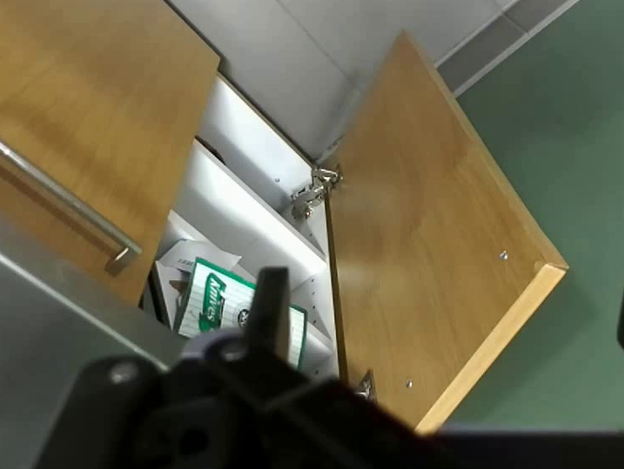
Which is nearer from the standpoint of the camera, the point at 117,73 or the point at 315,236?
the point at 117,73

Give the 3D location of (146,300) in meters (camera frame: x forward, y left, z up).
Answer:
(0.570, 0.149, -0.060)

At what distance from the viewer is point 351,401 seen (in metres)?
0.094

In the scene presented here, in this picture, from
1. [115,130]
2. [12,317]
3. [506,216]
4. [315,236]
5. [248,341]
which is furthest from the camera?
[315,236]

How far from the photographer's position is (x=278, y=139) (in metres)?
1.125

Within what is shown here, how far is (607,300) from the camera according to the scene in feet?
1.972

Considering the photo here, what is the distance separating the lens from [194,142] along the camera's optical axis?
0.773m

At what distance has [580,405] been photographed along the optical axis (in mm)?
561

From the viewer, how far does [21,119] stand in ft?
1.721

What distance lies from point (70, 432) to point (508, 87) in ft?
3.309

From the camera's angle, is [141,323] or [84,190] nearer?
[141,323]

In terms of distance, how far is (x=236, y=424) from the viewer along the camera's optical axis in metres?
0.111

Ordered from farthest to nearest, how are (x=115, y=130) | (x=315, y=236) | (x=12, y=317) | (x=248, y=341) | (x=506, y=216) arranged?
(x=315, y=236) → (x=115, y=130) → (x=506, y=216) → (x=12, y=317) → (x=248, y=341)

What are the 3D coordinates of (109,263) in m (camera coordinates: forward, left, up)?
(0.488, 0.157, -0.022)

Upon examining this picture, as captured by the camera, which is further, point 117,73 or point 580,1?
point 580,1

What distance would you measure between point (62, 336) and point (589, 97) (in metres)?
0.706

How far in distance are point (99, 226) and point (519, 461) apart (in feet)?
1.439

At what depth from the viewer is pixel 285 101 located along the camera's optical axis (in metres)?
1.209

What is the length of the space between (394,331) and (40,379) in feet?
1.128

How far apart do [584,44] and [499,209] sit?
0.489 meters

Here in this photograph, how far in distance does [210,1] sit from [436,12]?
0.416 metres

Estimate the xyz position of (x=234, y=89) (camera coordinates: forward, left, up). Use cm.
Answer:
(109.0, 13.6, 25.5)

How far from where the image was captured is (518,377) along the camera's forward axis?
2.086 feet
